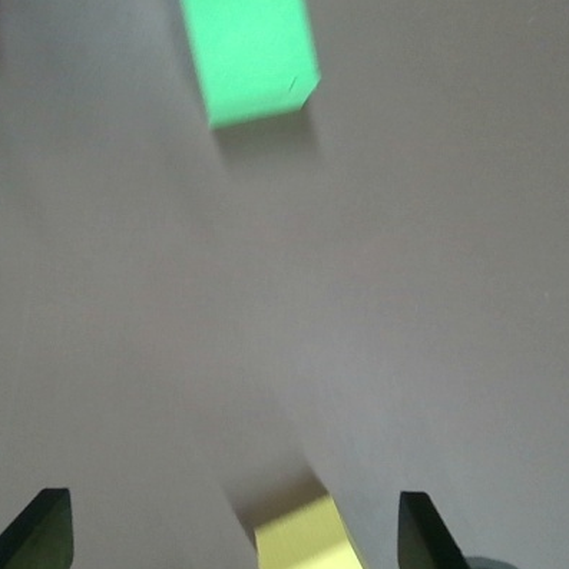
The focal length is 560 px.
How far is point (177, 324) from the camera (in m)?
0.36
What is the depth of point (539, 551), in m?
0.41
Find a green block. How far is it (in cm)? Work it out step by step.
Position in the image: (248, 43)
Endpoints: (192, 55), (310, 30)
Apparent span = √((310 − 192)² + (55 − 30)²) = 121 px
Physical span ≈ 6.3 cm
Depth = focal length × physical span ÷ apparent span = 560 × 6.3 ÷ 121 = 29.2 cm
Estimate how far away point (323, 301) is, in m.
0.37
